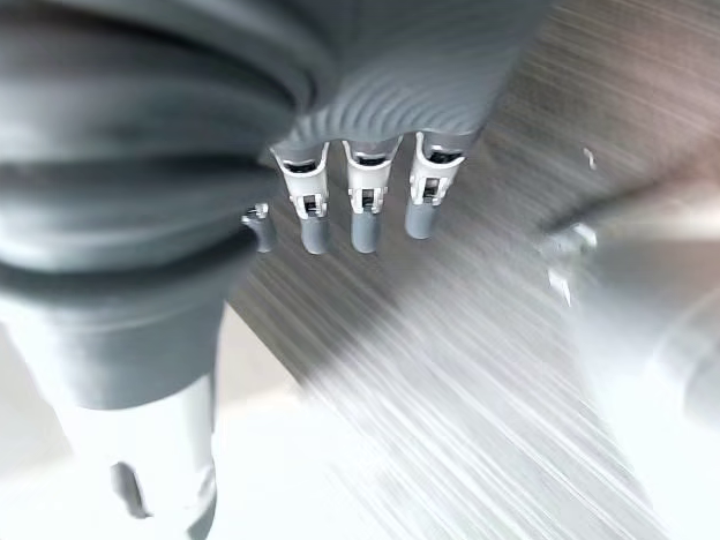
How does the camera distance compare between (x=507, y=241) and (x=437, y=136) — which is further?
(x=507, y=241)

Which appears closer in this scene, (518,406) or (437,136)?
(437,136)

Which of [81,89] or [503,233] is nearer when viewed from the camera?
[81,89]

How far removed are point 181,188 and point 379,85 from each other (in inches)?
1.66

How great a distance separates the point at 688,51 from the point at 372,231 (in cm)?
59.8

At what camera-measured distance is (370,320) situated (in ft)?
2.359

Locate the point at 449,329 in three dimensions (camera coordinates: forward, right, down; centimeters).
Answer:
(64.5, 15.7, 10.5)

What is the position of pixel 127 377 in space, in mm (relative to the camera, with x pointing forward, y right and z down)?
(48, -32, 15)

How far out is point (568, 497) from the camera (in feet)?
1.834

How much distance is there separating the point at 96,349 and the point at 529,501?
71.7 centimetres

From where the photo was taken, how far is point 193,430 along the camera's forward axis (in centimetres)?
5.6

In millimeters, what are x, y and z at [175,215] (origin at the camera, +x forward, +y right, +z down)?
(45, -23, -7)

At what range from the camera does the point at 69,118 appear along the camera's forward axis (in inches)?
1.41

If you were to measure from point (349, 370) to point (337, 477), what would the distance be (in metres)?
0.228

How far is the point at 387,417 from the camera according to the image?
2.281ft

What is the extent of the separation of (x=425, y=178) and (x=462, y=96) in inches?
3.00

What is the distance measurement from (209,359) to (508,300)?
1.996 ft

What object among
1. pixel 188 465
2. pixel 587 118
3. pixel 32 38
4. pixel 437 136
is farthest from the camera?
pixel 587 118

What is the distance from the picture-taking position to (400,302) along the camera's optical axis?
0.689 metres

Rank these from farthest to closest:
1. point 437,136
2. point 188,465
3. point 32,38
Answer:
point 437,136
point 188,465
point 32,38

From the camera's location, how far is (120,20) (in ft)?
0.116

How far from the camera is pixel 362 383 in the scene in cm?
72.3

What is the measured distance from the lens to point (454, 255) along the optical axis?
645 millimetres
